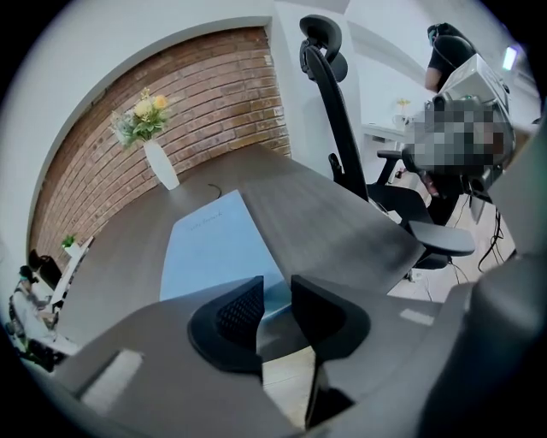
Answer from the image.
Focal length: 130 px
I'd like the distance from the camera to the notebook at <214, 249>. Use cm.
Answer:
14.2
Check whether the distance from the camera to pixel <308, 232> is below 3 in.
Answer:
No
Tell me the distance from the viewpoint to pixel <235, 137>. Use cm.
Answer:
63.2
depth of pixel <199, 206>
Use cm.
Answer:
26.8
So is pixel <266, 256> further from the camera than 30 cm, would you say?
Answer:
No
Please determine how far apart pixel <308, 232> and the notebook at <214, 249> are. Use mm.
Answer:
117
